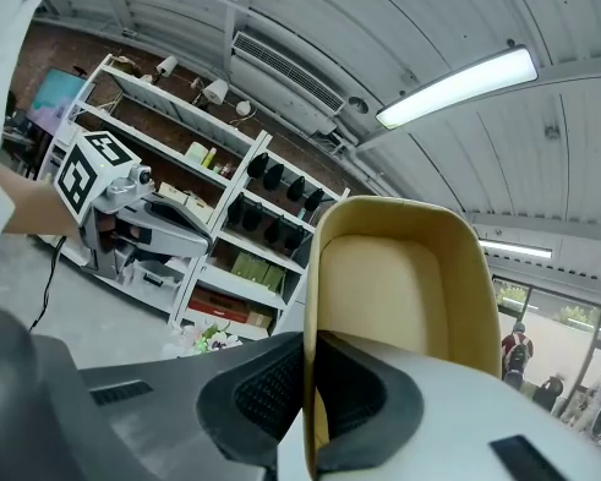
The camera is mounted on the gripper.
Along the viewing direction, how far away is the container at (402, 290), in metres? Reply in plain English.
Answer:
Somewhere near 0.14 m.
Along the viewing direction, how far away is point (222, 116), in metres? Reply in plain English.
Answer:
Somewhere near 1.98 m.
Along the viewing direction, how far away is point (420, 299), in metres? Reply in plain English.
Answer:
Somewhere near 0.14 m.
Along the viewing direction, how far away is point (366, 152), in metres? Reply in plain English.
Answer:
Somewhere near 2.54 m.
